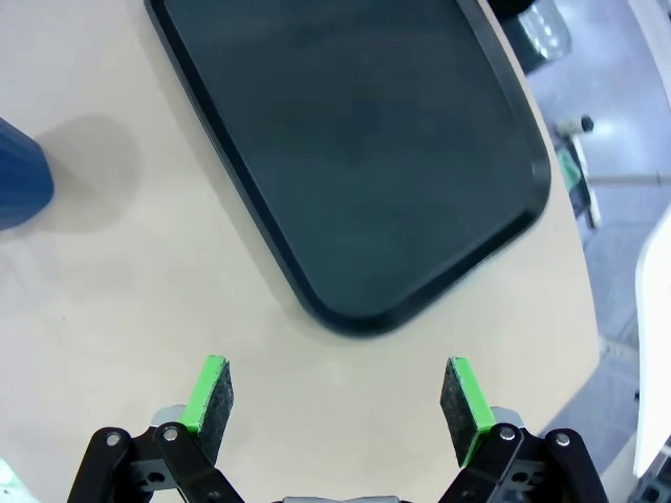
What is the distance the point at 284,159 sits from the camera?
0.829 feet

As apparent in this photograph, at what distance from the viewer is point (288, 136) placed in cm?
25.2

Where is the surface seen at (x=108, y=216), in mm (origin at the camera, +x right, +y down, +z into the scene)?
(-153, -29, 222)

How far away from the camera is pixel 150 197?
0.23 metres

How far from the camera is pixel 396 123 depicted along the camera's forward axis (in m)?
0.28

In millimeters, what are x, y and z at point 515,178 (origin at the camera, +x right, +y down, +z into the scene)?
(165, -75, 318)

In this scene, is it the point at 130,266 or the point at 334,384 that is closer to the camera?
the point at 130,266

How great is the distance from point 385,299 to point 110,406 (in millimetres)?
227

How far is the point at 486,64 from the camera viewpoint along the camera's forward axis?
297 millimetres

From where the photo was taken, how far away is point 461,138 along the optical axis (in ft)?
0.97

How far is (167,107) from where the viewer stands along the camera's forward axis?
0.742ft

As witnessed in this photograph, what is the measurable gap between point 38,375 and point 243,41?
0.29 meters

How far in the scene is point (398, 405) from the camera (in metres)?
0.31

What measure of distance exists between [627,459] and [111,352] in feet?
12.61

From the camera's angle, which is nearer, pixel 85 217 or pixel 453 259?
pixel 85 217

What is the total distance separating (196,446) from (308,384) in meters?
0.20

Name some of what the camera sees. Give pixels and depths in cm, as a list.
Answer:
- dark blue mug [17, 174]: 14.7 cm

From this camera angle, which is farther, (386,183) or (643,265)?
(643,265)
